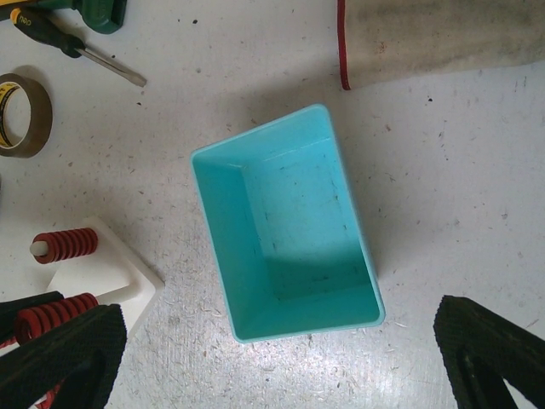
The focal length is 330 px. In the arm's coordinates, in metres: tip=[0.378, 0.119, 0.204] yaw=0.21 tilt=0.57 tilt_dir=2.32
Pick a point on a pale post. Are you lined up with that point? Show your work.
Pale post: at (37, 249)
Where the gripper would land: (347, 245)
Gap right in the picture ≈ -0.282 m
Gap up in the picture ≈ -0.006 m
Picture right, in the arm's axes = (cos(yaw), sin(yaw)) = (cos(0.21), sin(0.21)) = (0.978, 0.208)
Picture up, in the arm's axes = (-sin(yaw), cos(yaw)) = (-0.208, 0.978)
Move = gap right × picture right + gap up × picture up = -0.282 × (0.978, 0.208) + (-0.006) × (-0.208, 0.978) = (-0.275, -0.065) m
Target = tip + move = (0.378, 0.119) + (-0.275, -0.065) = (0.103, 0.054) m
Length of the move = √((-0.275)² + (-0.065)²) = 0.283 m
Lined up (within 0.02 m)? 0.283 ≥ 0.02, so no
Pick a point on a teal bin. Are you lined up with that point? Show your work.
Teal bin: at (290, 212)
Where the gripper would land: (347, 245)
Gap right in the picture ≈ -0.048 m
Gap up in the picture ≈ 0.028 m
Picture right, in the arm's axes = (cos(yaw), sin(yaw)) = (cos(0.21), sin(0.21)) = (0.978, 0.208)
Picture up, in the arm's axes = (-sin(yaw), cos(yaw)) = (-0.208, 0.978)
Move = gap right × picture right + gap up × picture up = -0.048 × (0.978, 0.208) + 0.028 × (-0.208, 0.978) = (-0.053, 0.017) m
Target = tip + move = (0.378, 0.119) + (-0.053, 0.017) = (0.325, 0.136) m
Length of the move = √((-0.053)² + 0.017²) = 0.056 m
Lined up (within 0.02 m)? 0.056 ≥ 0.02, so no
